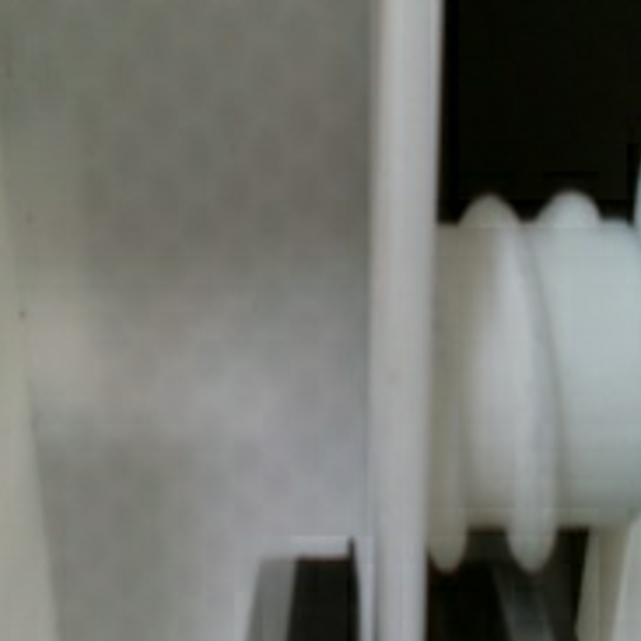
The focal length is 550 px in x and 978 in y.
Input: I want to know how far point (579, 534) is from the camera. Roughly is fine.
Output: 10 cm
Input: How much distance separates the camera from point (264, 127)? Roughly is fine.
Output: 9 cm
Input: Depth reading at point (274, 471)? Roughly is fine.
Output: 10 cm
